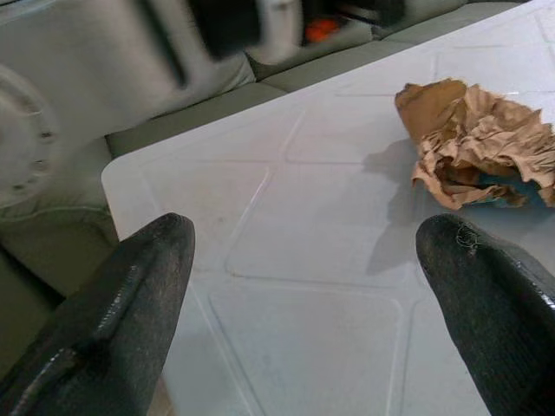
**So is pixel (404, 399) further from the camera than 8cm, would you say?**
Yes

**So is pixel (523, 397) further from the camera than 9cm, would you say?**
No

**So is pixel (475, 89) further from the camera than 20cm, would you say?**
Yes

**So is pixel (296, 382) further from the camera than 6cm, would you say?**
Yes

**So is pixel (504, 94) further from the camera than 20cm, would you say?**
Yes

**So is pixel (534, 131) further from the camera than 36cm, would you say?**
No

